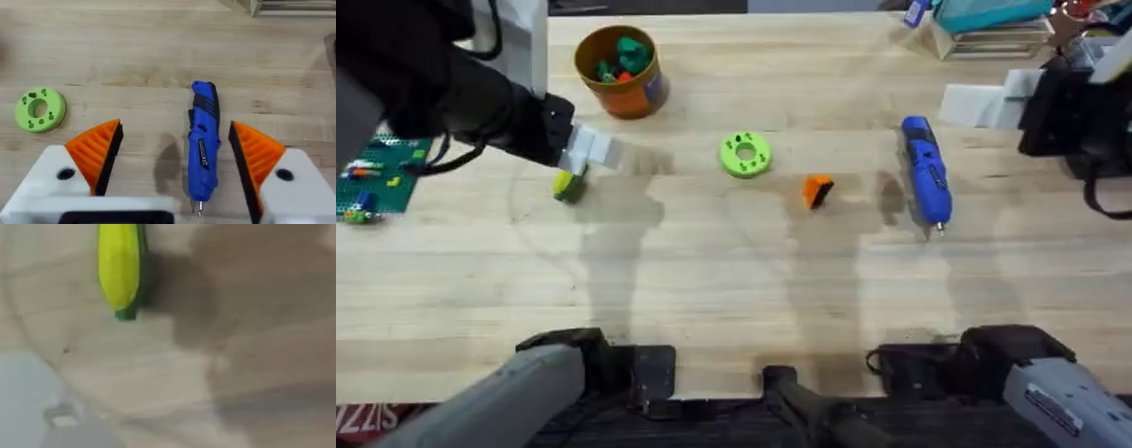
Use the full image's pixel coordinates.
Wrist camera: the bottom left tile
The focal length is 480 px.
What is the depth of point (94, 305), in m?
0.38
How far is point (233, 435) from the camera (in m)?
0.38
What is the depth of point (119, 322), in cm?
38.0
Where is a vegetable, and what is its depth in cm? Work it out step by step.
Position in the image: (119, 253)
Edge pixels: (96, 256), (148, 256)
Size in the image = 148 - 96 = 52 px
Actual size ≈ 3.7 cm
Depth = focal length * actual size / size in the image = 480 * 3.7 / 52 = 34.2 cm
